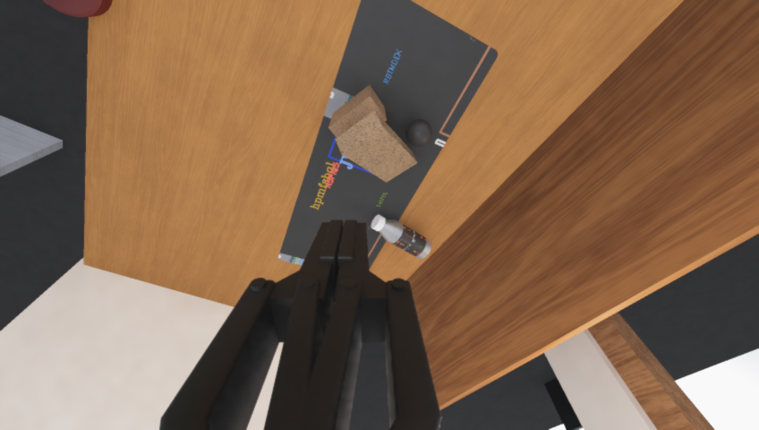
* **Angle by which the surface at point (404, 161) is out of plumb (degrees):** 53 deg
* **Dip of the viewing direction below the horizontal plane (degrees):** 53 deg
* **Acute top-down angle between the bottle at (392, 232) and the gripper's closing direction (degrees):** 36 deg
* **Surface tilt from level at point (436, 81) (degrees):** 0 deg
